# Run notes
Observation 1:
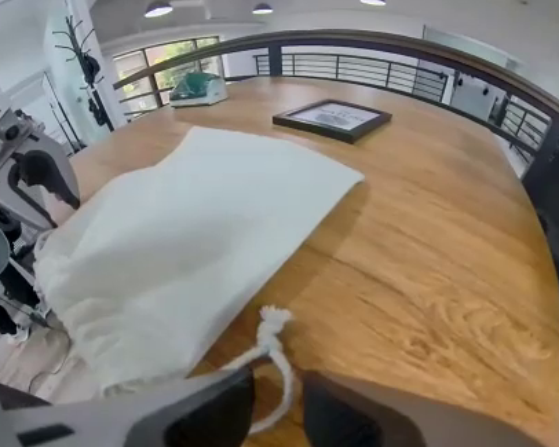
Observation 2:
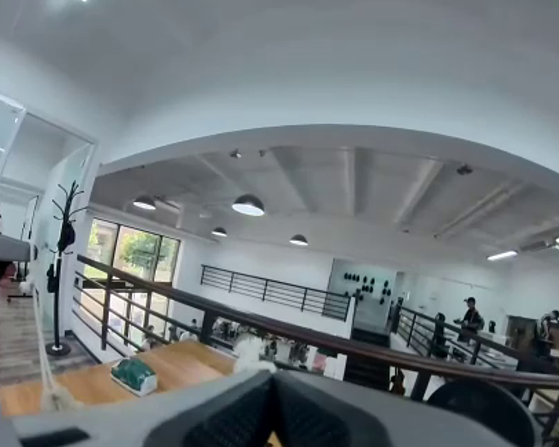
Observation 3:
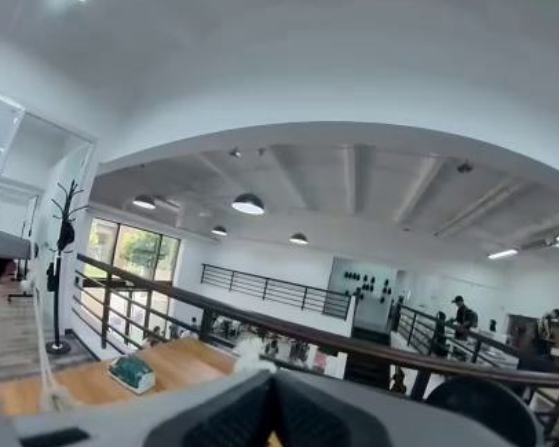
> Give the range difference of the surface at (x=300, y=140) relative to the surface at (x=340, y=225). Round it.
-483 cm.
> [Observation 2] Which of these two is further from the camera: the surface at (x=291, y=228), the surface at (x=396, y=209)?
The surface at (x=291, y=228).
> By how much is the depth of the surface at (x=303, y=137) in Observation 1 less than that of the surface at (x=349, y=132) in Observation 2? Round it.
86 cm.
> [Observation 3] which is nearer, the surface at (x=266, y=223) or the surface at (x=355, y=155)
The surface at (x=355, y=155).
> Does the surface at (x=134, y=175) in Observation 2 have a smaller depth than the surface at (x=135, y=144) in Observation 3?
No.
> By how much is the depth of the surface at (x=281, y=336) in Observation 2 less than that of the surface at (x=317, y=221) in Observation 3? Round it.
548 cm.
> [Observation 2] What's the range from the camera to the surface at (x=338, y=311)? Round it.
584 cm.
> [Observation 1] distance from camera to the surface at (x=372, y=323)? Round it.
11 cm.
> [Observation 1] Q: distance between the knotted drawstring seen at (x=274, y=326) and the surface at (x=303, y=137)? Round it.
30 cm.
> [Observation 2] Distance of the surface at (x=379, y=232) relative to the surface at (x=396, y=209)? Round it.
101 cm.
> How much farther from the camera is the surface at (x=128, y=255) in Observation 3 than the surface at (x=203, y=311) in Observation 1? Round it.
542 cm.
